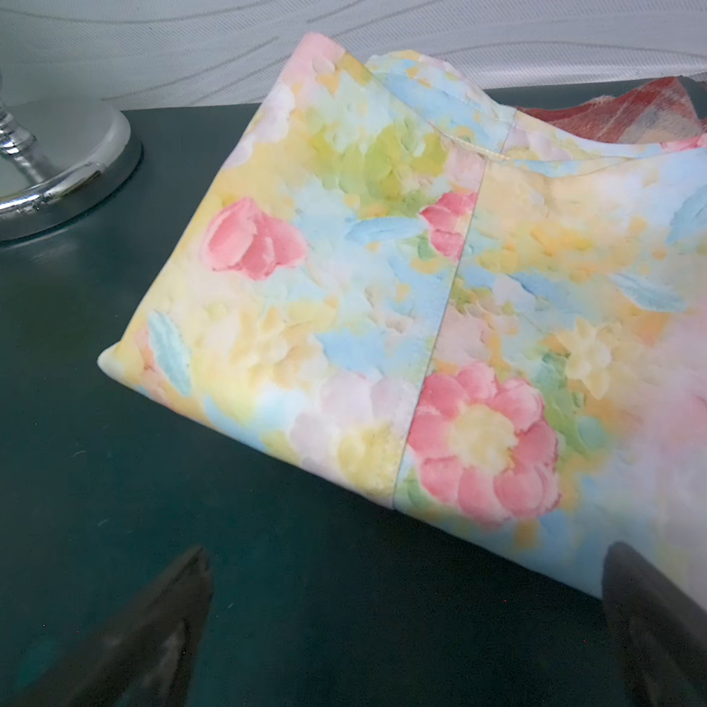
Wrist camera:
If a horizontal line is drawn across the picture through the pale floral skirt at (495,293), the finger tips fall below it.
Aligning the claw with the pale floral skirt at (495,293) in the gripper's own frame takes 0.042m to the right and 0.034m up.
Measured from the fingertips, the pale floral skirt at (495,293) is 0.109m away.
